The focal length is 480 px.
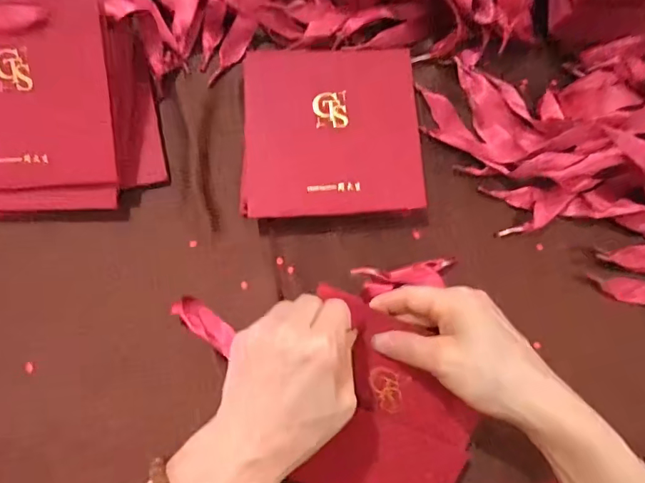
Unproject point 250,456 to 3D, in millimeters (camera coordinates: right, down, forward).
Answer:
(-38, 113, 253)

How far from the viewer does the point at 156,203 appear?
0.396 meters

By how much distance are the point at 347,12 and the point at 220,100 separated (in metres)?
0.141

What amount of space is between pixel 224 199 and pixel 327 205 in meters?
0.087

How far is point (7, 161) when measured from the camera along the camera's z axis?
370mm

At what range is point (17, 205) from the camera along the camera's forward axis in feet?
1.239

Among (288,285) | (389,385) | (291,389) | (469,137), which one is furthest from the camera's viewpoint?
(469,137)

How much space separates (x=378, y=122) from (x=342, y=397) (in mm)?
223

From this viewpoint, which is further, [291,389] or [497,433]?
[497,433]

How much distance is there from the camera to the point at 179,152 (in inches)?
16.09

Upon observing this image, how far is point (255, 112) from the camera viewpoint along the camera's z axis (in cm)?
38.4

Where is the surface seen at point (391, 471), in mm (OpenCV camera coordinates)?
(49, 165, 344)

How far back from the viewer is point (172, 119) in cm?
41.9

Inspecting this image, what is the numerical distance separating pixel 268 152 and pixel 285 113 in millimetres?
35

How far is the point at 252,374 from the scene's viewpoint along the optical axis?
0.873 feet

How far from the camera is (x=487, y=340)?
0.281 metres

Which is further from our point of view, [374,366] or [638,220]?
[638,220]

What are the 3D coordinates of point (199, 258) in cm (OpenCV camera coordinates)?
(-9.9, 1.4, 38.8)

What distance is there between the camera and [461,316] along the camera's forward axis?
0.946 feet

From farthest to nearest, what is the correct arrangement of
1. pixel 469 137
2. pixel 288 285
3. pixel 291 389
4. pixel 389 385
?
pixel 469 137
pixel 288 285
pixel 389 385
pixel 291 389

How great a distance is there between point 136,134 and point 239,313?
0.172 m

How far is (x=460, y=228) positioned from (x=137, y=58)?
307 mm

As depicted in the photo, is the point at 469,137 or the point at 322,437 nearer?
the point at 322,437
